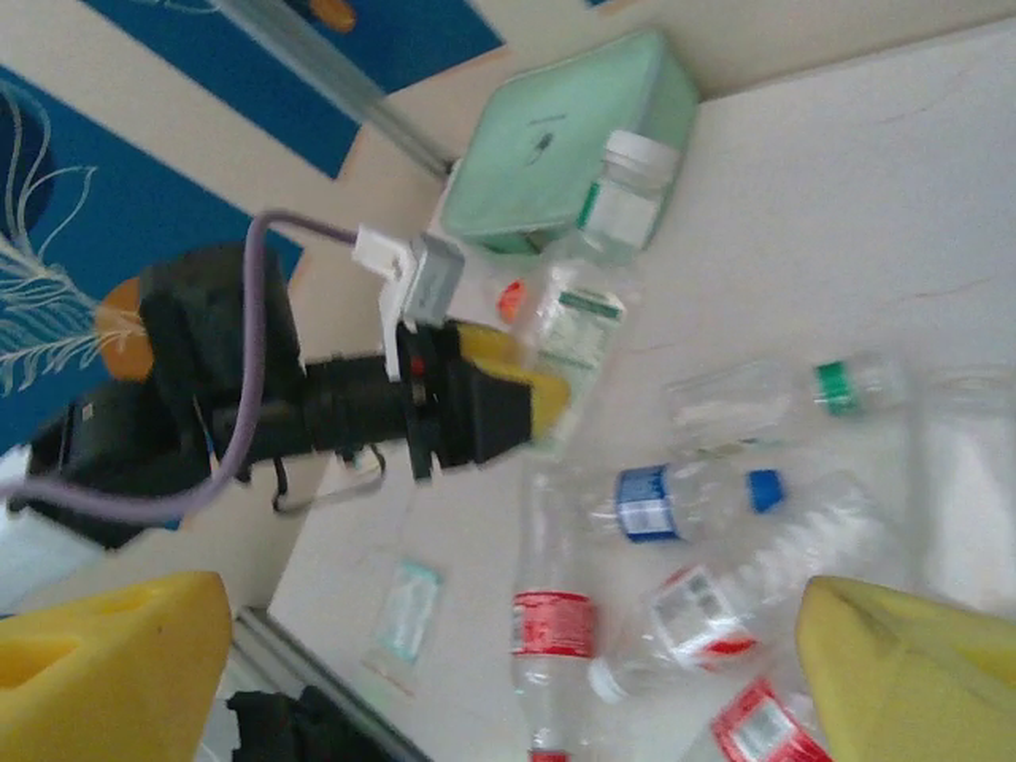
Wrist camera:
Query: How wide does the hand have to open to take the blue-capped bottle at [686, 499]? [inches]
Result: approx. 2.3 in
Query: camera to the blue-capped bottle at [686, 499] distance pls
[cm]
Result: approx. 44.2 cm
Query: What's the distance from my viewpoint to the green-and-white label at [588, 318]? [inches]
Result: approx. 14.9 in
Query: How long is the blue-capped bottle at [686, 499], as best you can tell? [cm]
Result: approx. 15.1 cm
